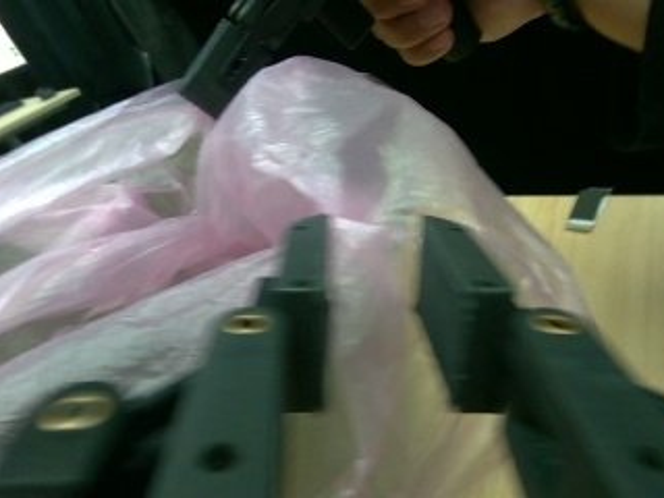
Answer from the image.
Does the surface at 241,46 fall at a range of less than 13 inches from the camera? Yes or no? -> yes
camera distance: the surface at 50,100 less than the surface at 75,52? Yes or no? -> yes
distance the surface at 546,233 and the surface at 189,88
Answer in inches. -> 12.6
What's the range from the camera to the surface at 621,277 in inches? -> 13.1
Depth of the surface at 621,262 from the viewer in inches? -> 13.5
Which is the closer of the two, the surface at 546,233 or the surface at 189,88? -> surface at 189,88
Straight-line distance, the surface at 50,100 to the surface at 621,277 in inches? -> 68.3
Roughly how far is the surface at 241,46 from the surface at 75,52 in the actual scene in inches? -> 90.6
